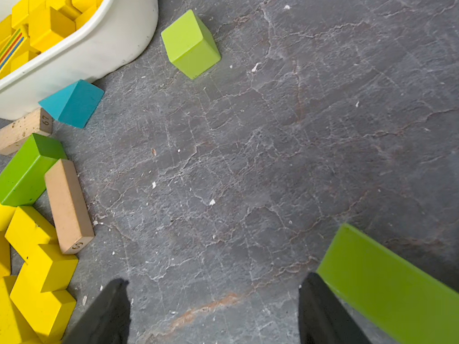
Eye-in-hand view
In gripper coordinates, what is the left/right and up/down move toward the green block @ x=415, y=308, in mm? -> right by 83 mm, then down by 29 mm
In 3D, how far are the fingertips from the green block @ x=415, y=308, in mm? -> 90 mm
